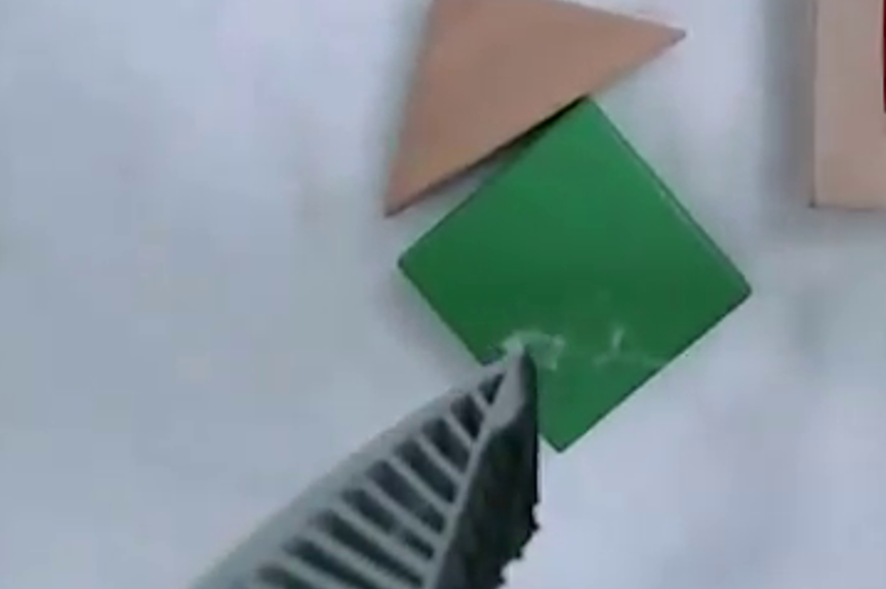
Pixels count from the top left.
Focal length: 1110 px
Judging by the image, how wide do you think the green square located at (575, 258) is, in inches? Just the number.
1.3

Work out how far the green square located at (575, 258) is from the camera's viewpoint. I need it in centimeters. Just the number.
14.8

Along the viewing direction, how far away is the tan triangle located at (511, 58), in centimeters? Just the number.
14.7

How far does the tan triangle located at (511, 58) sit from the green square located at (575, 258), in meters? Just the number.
0.028

